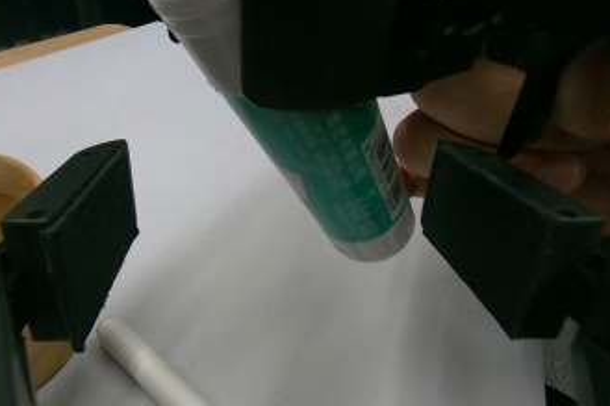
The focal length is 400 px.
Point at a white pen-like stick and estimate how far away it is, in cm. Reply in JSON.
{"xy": [160, 382], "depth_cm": 15.8}
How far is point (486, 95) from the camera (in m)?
0.10
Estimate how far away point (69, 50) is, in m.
0.48
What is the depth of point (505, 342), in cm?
19.5
